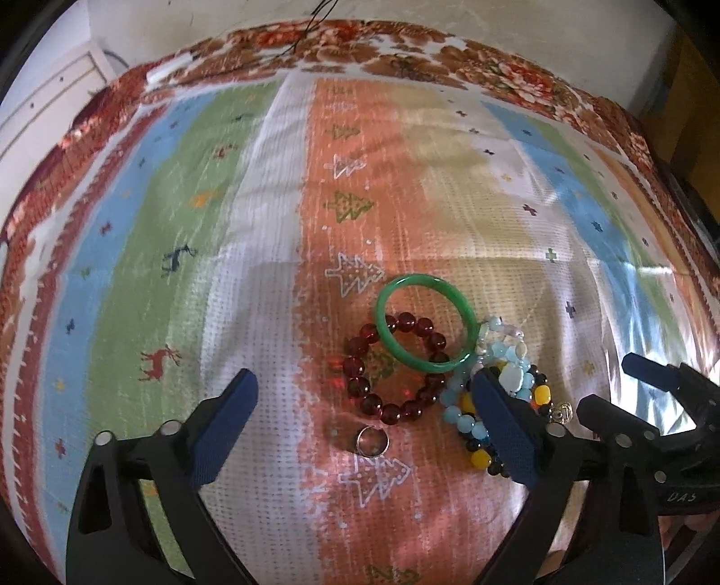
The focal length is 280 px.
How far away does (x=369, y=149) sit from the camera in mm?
273

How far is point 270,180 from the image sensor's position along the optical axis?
0.780 ft

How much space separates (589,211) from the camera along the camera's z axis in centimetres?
28.1

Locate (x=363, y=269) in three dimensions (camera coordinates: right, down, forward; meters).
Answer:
(-0.001, -0.020, 0.201)

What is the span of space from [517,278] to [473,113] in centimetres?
33.7

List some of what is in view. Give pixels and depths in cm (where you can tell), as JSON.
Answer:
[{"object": "floral sheet", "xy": [404, 49]}, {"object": "light blue beads", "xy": [462, 423], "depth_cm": 15.0}, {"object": "dark red bead bracelet", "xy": [360, 386]}, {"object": "small silver ring", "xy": [373, 443]}, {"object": "striped cloth", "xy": [180, 225], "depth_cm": 20.1}, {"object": "green bangle", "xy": [432, 365]}]

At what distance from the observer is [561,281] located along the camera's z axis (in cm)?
21.2

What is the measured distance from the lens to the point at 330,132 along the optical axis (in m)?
0.284

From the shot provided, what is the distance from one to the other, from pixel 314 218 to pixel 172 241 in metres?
0.128

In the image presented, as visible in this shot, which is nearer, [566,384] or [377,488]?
[377,488]

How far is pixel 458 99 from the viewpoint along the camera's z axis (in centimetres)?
39.0

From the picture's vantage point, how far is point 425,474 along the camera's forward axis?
0.137 meters

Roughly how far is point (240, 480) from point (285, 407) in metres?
0.055

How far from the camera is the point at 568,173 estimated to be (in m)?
0.325

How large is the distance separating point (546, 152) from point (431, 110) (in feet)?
0.678

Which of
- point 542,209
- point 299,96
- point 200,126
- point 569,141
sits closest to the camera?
point 542,209

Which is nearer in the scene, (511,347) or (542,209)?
(511,347)

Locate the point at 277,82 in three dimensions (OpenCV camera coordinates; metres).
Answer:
(-0.153, -0.377, 0.359)
